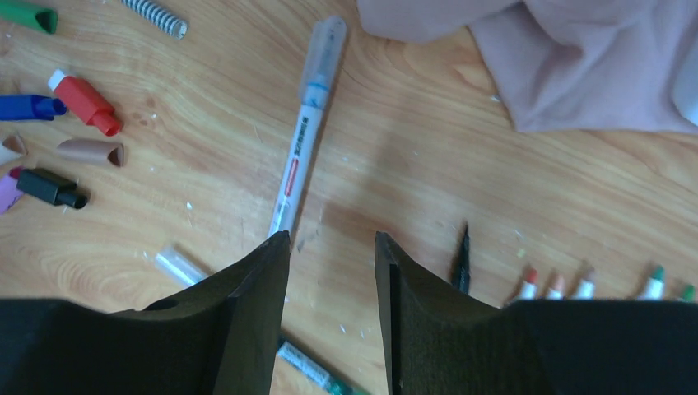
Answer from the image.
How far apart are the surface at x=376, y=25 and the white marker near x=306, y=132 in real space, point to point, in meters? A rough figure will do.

0.06 m

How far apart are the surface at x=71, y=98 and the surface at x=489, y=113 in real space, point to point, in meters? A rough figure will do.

0.21 m

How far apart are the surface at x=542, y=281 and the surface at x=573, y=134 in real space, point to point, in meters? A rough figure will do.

0.07 m

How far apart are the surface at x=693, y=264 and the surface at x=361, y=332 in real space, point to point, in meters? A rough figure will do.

0.17 m

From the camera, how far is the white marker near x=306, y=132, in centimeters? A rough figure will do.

17 cm

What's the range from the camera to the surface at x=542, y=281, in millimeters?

177 mm

